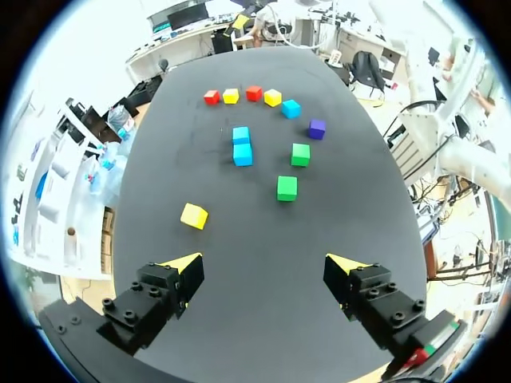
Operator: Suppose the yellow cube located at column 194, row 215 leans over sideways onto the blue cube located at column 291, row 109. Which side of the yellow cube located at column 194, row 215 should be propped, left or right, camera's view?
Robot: right
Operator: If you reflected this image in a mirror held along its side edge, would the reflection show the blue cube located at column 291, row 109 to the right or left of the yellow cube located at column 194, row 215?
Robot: left
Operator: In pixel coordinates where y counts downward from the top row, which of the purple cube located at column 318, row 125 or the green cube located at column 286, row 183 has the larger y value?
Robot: the green cube
